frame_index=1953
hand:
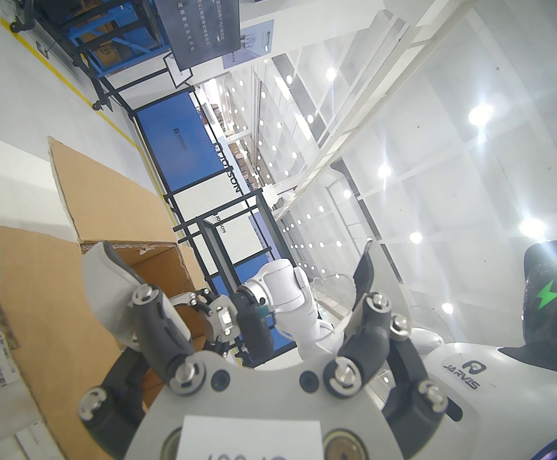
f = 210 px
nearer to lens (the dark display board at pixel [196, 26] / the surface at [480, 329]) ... the dark display board at pixel [196, 26]
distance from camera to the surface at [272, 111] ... 5.47 meters
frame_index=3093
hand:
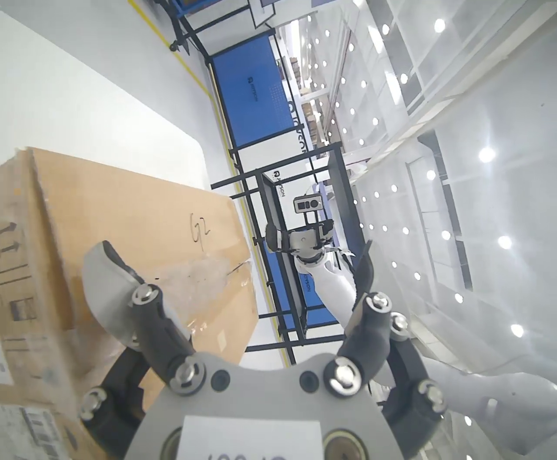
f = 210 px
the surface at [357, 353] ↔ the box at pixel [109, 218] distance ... 0.15 meters
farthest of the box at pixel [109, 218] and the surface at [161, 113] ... the surface at [161, 113]
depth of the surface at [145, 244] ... 0.16 meters
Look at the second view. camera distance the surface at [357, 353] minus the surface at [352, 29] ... -3.72 meters
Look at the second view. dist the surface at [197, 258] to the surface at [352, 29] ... 5.64 meters
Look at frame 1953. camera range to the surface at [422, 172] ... 4.08 meters
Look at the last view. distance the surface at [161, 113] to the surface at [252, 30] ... 2.35 meters
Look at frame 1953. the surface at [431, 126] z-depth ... 3.67 meters
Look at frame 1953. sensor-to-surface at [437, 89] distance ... 3.35 meters
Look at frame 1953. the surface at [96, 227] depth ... 0.23 meters
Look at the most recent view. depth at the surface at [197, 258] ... 0.22 meters
